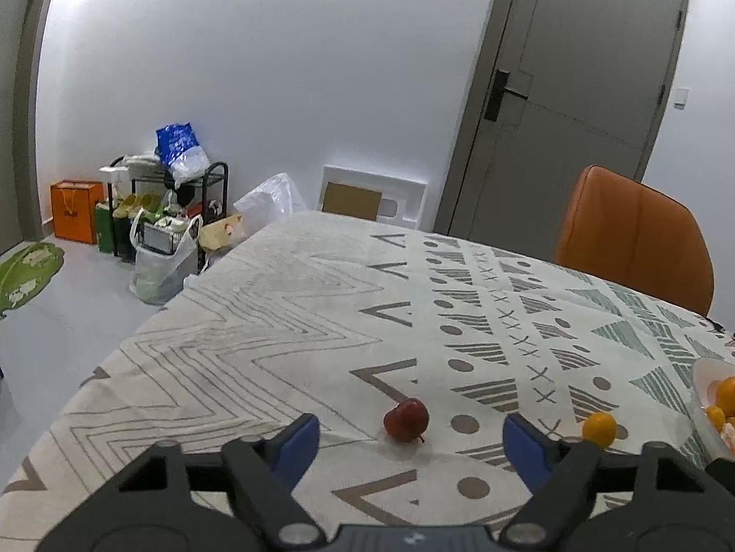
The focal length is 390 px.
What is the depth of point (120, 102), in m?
1.30
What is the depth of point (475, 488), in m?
0.19
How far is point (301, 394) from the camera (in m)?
0.22
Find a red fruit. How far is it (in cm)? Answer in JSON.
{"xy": [404, 423], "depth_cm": 20.3}
